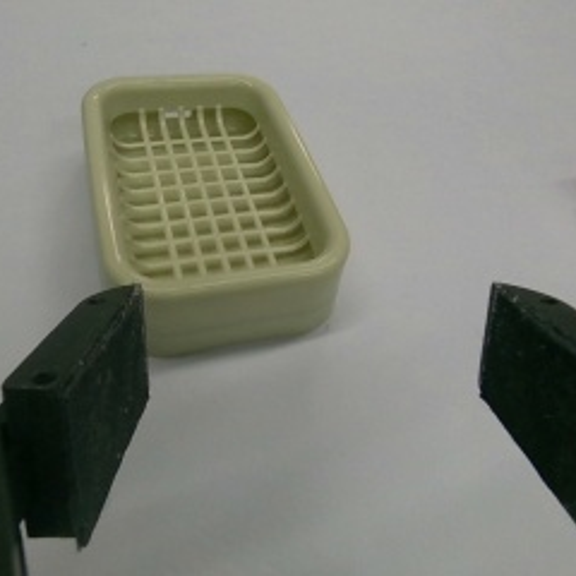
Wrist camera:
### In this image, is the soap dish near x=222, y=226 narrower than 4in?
Yes

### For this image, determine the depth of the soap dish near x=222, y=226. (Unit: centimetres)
20.5

